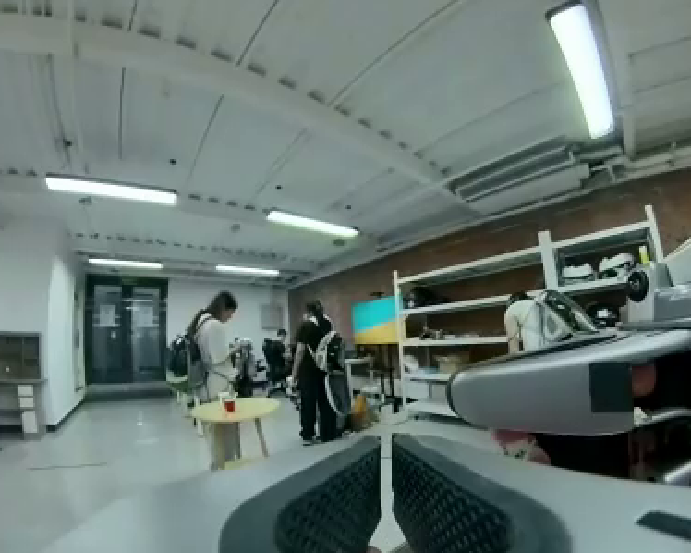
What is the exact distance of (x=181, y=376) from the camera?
6.239ft

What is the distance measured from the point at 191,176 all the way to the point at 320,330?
2183mm

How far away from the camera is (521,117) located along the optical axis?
199.2cm

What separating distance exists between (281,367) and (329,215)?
10.140 ft

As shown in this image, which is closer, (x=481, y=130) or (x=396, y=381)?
(x=481, y=130)

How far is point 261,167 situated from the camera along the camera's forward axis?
2855 millimetres

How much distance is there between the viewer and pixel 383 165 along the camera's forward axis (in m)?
2.866

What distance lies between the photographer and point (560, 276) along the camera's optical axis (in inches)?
87.56

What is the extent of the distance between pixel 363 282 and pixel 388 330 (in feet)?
4.716

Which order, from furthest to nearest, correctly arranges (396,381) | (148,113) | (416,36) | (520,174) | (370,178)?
(396,381) > (370,178) > (520,174) > (148,113) > (416,36)

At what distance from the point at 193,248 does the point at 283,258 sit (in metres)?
1.740

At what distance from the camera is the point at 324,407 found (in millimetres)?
2763

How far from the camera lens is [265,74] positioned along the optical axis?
1739 millimetres

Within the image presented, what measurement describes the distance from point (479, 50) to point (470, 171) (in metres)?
1.367

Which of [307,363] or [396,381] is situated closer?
[307,363]

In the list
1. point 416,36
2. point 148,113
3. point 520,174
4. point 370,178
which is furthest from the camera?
point 370,178

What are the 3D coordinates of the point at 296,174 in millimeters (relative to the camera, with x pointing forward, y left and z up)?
(3046, 552, 1120)

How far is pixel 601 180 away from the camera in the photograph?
221.4 centimetres

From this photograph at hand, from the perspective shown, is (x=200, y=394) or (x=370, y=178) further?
(x=370, y=178)

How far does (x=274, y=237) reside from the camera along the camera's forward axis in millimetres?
4819

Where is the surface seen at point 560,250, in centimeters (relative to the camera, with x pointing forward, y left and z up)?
(233.3, -214.3, 29.6)

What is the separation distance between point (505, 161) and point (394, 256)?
2.497m

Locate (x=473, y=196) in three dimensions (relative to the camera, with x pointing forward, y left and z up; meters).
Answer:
(2.921, -1.428, 0.924)
